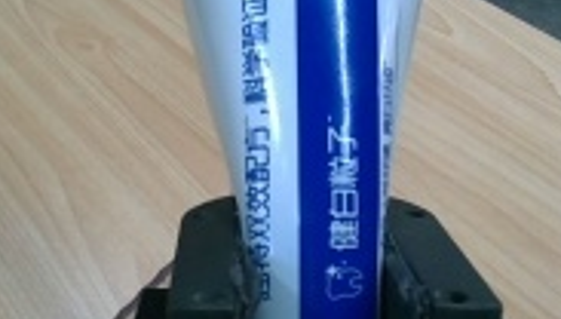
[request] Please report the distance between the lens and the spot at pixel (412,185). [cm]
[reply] 31.3 cm
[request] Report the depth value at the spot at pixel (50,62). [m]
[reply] 0.358 m
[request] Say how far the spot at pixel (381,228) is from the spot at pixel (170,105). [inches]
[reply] 10.4 in
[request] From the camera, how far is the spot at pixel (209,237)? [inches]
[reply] 3.6 in
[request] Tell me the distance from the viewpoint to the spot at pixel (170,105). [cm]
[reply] 33.9 cm
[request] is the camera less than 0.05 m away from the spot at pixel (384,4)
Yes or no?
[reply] no
